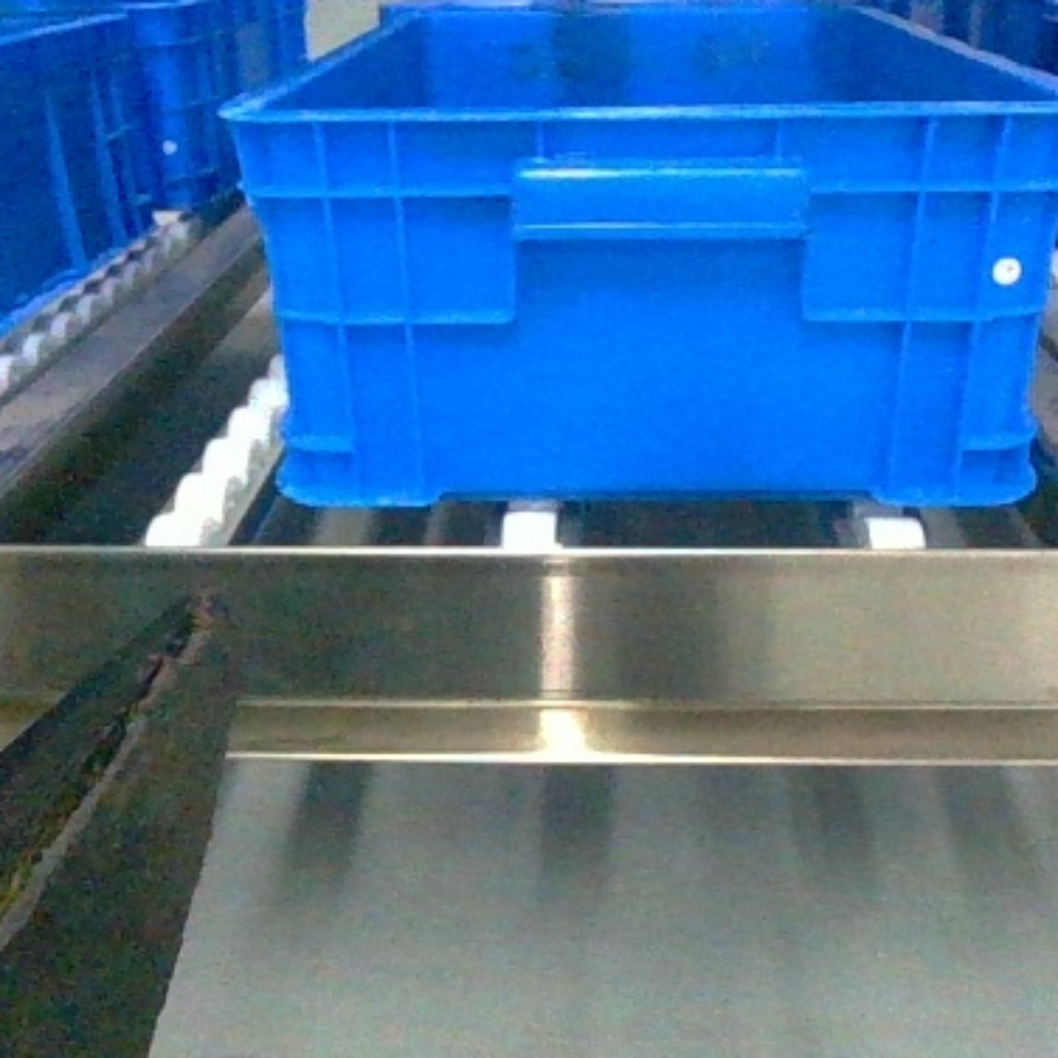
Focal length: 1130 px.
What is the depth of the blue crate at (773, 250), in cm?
41.8
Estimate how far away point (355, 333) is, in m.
0.434
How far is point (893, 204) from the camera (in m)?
0.404
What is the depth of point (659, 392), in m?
0.439
